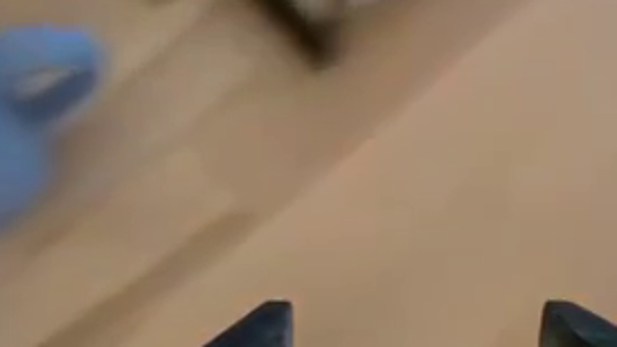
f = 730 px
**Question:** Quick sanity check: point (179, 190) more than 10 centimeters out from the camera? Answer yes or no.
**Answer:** Yes.

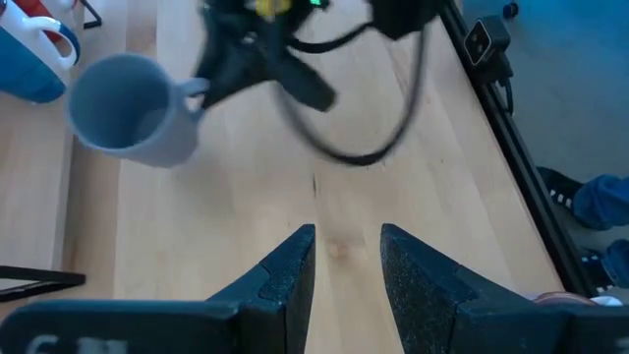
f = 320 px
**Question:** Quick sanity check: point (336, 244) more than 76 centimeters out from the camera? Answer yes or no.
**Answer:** No.

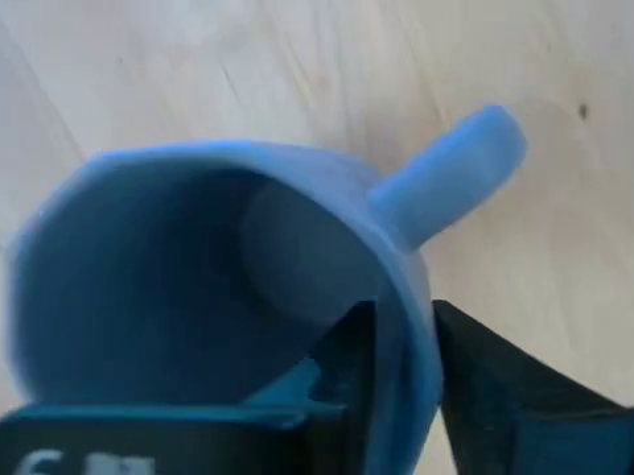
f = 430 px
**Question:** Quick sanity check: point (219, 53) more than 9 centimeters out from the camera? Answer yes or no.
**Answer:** Yes.

